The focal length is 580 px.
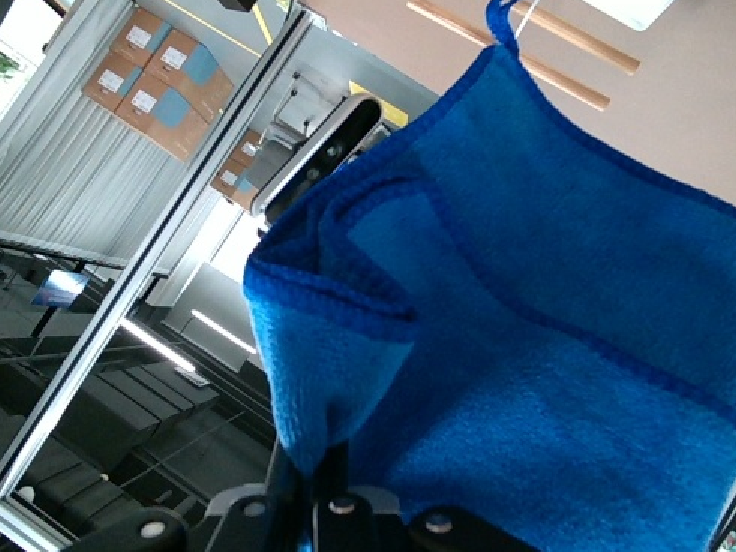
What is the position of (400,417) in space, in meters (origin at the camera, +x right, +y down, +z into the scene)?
(0.009, 0.038, 0.159)

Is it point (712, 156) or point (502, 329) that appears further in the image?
point (712, 156)

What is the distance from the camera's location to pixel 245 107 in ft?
3.691

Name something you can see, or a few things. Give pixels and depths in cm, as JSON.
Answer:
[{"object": "towel", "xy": [529, 320], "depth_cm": 17.7}]

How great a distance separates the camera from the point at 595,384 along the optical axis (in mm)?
169

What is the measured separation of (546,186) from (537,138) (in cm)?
1.9

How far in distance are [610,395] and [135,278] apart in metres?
1.031

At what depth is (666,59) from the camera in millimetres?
681

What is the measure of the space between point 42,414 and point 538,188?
3.718ft

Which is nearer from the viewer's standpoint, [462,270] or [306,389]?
[306,389]

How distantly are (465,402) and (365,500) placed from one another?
5.0 centimetres

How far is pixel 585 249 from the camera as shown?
194mm

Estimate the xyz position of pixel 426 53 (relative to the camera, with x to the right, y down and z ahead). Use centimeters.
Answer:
(10.4, -39.7, 101.7)

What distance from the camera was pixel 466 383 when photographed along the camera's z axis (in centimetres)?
16.6

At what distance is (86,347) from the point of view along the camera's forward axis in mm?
1073

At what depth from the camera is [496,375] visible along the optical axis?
168 mm

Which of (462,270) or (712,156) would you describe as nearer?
(462,270)

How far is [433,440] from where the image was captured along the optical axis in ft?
0.514
